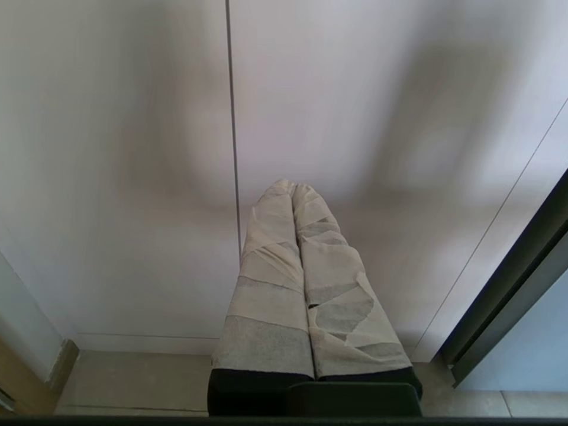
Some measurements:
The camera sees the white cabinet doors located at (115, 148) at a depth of 56.8 centimetres.
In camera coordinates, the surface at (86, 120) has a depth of 53.4 centimetres.
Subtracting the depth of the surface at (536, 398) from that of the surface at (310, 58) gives -60.7 centimetres.
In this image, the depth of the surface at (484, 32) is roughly 48.1 centimetres.
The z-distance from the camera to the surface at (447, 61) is 50.3 centimetres.
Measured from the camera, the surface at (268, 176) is 62.4 centimetres away.
